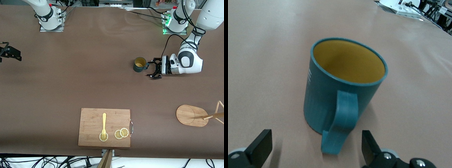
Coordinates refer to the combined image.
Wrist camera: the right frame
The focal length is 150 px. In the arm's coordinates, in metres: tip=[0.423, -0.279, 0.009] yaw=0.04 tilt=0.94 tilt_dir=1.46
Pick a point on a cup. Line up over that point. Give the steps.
Cup: pixel (338, 88)
Spot straight below the gripper: (315, 141)
Error right in the image ~ 0.008 m
Error up in the image ~ 0.008 m
Image right, in the arm's axes = (cos(yaw), sin(yaw)) = (cos(0.04), sin(0.04)) = (0.999, 0.040)
Image up, in the arm's axes = (-sin(yaw), cos(yaw)) = (-0.040, 0.999)
Move = error right * image right + error up * image up = 0.008 * (0.999, 0.040) + 0.008 * (-0.040, 0.999) = (0.008, 0.008) m
Target = tip + move = (0.423, -0.279) + (0.008, 0.008) = (0.431, -0.271) m
Distance to move = sqrt(0.008**2 + 0.008**2) = 0.011 m
Already lined up (within 0.02 m)? 0.011 < 0.02, so yes
